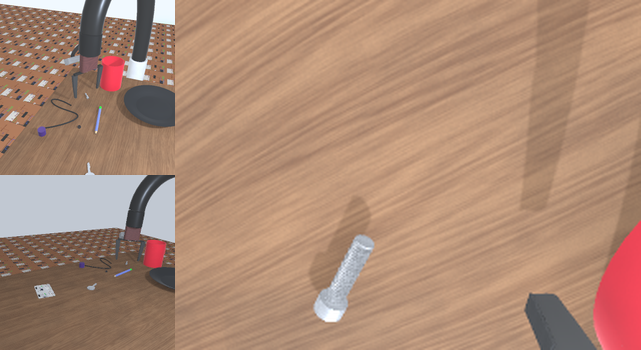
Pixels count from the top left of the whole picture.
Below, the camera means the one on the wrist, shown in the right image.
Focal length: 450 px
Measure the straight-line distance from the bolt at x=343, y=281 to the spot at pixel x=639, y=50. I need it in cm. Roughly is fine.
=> 10 cm
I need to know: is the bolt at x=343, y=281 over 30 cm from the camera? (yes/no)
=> no
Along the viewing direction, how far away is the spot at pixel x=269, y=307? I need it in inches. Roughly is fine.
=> 5 in
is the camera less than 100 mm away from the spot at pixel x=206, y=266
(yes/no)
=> no
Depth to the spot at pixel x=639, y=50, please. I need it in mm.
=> 106 mm
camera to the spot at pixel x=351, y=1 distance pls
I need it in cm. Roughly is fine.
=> 10 cm
